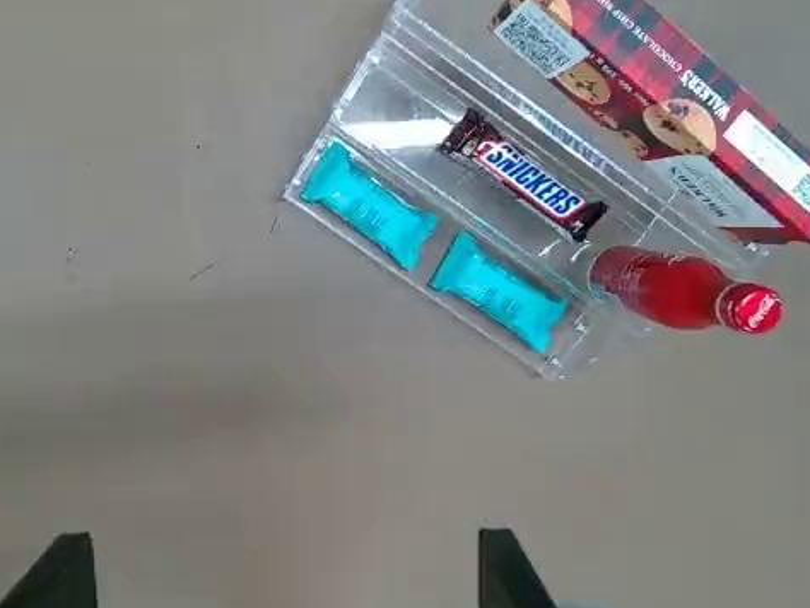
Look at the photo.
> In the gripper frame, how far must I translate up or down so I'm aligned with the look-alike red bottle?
Up: 26 mm.
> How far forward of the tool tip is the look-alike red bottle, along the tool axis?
270 mm.
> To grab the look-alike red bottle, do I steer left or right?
Right.
